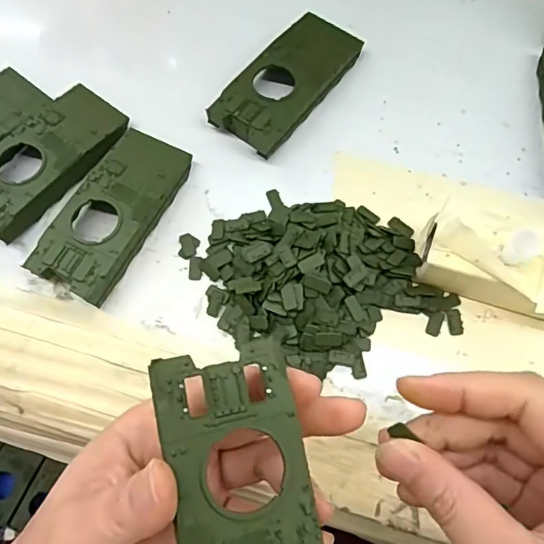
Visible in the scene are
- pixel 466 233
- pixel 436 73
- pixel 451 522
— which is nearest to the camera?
pixel 451 522

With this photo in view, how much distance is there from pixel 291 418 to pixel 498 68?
0.922 ft

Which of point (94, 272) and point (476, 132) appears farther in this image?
point (476, 132)

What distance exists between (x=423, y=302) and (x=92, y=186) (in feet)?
0.65

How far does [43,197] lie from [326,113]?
0.590 ft

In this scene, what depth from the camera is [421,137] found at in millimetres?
315

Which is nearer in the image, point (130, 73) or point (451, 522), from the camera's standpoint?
point (451, 522)

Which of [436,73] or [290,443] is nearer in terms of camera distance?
[290,443]

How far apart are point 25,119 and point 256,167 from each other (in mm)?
144

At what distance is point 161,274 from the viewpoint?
0.29m

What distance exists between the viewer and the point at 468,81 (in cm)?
32.7

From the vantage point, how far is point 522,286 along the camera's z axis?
0.24 meters

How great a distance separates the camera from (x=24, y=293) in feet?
0.94

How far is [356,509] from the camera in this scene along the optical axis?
0.801 ft

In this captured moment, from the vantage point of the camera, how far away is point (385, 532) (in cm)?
24.0

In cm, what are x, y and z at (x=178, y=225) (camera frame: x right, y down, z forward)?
(-5.6, -2.7, 29.9)

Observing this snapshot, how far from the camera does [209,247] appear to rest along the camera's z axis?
0.29m

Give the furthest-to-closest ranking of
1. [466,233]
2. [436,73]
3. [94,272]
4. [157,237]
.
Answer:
[436,73]
[157,237]
[94,272]
[466,233]

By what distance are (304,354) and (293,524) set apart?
110 mm

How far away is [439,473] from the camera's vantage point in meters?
0.17

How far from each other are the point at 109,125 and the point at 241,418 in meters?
0.22

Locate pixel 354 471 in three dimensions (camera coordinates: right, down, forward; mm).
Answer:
(41, 100, 250)

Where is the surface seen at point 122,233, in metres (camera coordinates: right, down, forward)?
(-0.083, -0.021, 0.278)
